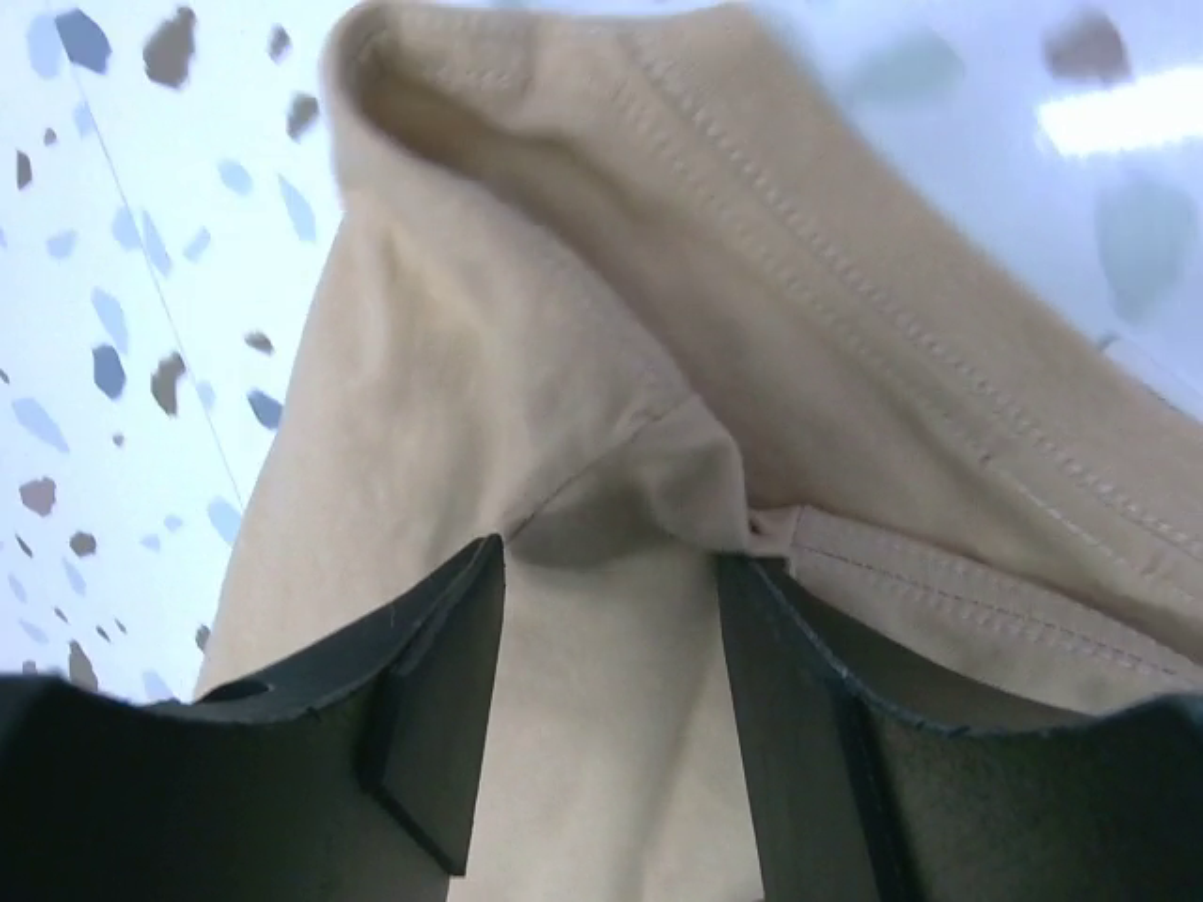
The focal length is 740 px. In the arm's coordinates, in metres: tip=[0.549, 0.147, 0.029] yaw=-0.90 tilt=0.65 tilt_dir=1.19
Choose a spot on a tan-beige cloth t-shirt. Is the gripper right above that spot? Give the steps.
Tan-beige cloth t-shirt: pixel (636, 327)
Where the gripper would land: (613, 547)
Error right in the image: about 0.005 m
Error up in the image: about 0.045 m
Image right, in the arm's axes = (cos(yaw), sin(yaw)) = (cos(-0.90), sin(-0.90)) = (0.622, -0.783)
Image up, in the arm's axes = (-sin(yaw), cos(yaw)) = (0.783, 0.622)
Move = error right * image right + error up * image up = 0.005 * (0.622, -0.783) + 0.045 * (0.783, 0.622) = (0.038, 0.024) m
Goal = tip + move = (0.549, 0.147) + (0.038, 0.024) = (0.587, 0.171) m
Distance to move = sqrt(0.038^2 + 0.024^2) = 0.045 m
Lined up (within 0.02 m)? 0.045 >= 0.02, so no
